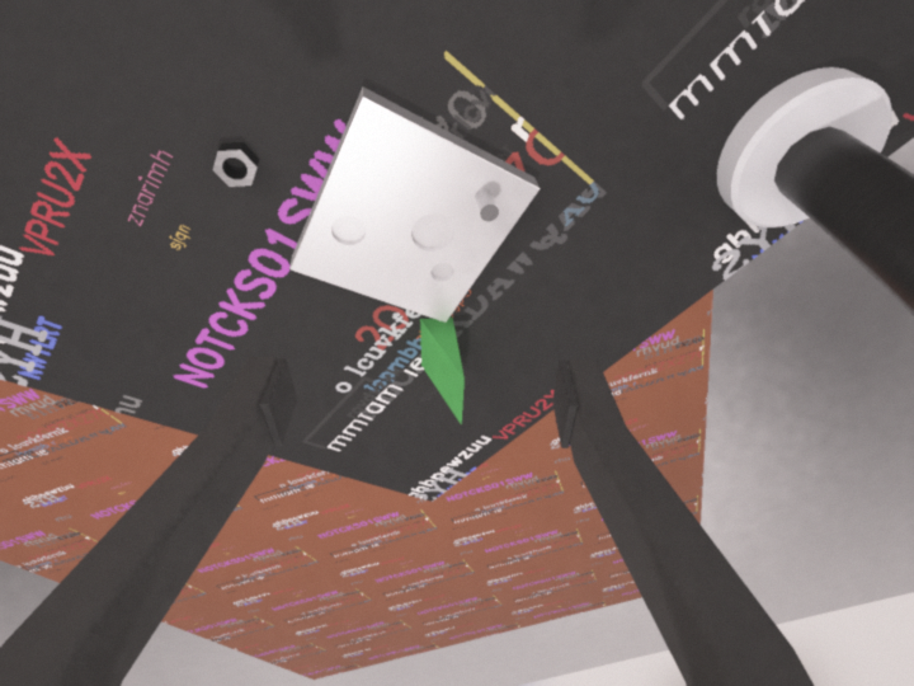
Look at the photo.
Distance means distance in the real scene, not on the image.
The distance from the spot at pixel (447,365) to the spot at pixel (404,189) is 12.2 cm.
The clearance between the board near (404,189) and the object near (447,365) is 0.8 cm.
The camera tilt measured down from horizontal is 45°.
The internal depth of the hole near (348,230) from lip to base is 0.4 cm.
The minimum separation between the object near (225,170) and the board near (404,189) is 3.4 cm.
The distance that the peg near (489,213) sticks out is 1.8 cm.
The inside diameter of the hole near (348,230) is 2.0 cm.
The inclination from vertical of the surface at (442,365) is 21°.
